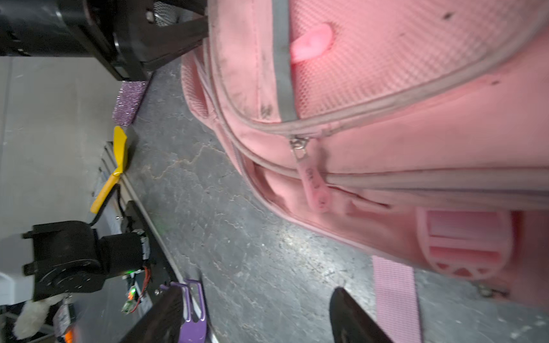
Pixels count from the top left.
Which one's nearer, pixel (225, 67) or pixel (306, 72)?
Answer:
Pixel (306, 72)
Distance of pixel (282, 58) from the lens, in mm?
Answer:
123 millimeters
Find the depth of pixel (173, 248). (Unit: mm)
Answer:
335 millimeters
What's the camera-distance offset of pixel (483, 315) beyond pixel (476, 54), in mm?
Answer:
62 millimeters
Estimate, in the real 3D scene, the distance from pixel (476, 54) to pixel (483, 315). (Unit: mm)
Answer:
146 millimeters
